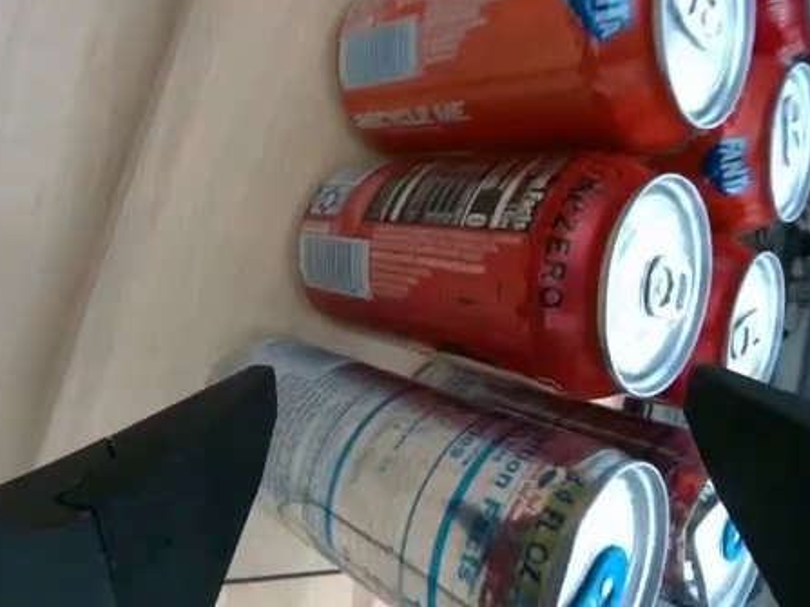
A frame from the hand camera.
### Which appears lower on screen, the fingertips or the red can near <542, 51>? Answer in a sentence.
The fingertips are lower in the frame.

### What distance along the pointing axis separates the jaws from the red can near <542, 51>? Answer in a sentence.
The forward distance from the fingertips along the gripper's axis to the red can near <542, 51> is 5.7 cm.

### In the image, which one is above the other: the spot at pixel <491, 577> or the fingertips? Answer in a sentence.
The fingertips appear above the spot at pixel <491, 577> in the image.

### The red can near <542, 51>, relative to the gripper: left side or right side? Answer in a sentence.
In the photo, the red can near <542, 51> is found to the right of the gripper.

